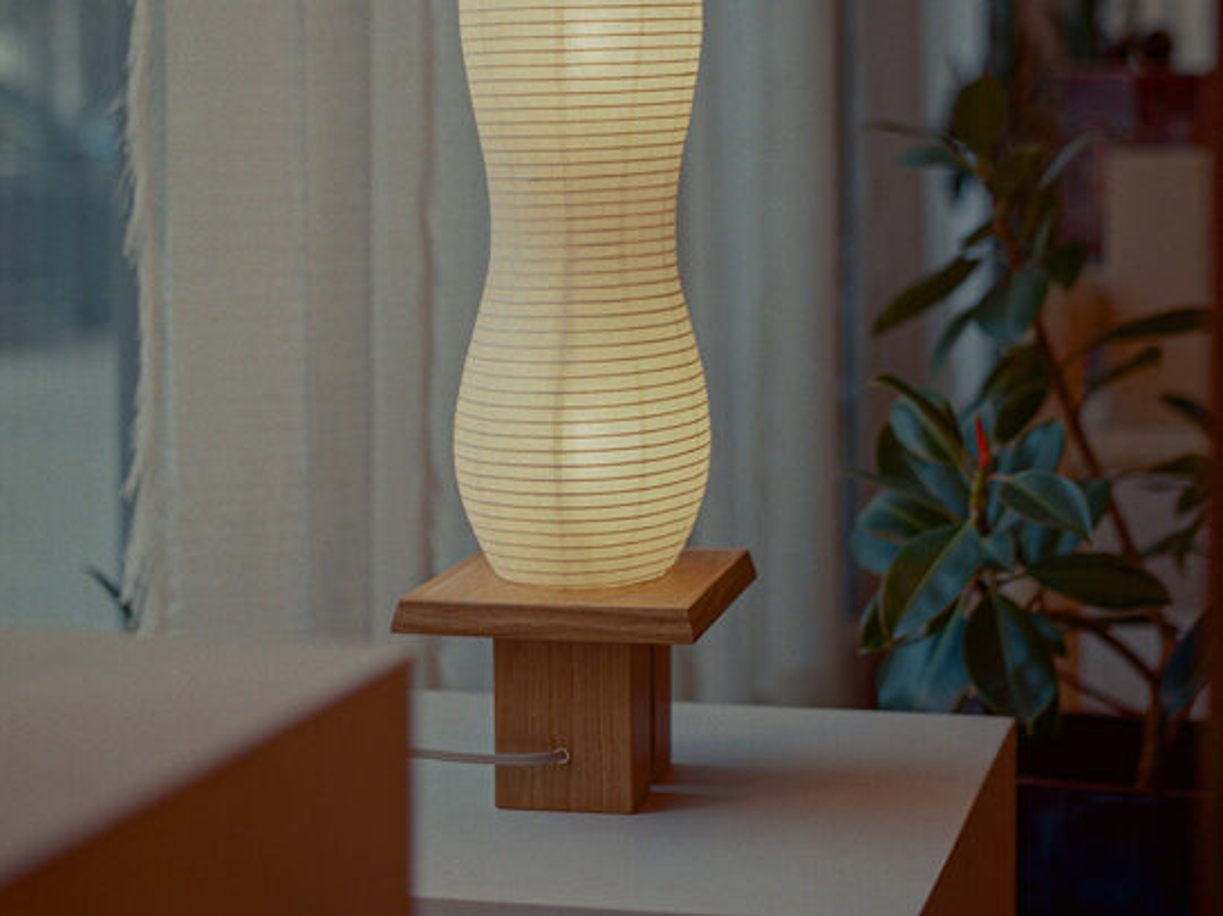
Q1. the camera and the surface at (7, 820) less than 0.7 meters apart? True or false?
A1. False.

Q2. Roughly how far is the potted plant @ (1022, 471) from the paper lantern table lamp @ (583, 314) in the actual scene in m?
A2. 0.56 meters.

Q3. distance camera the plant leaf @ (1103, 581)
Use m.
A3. 2.47 meters.

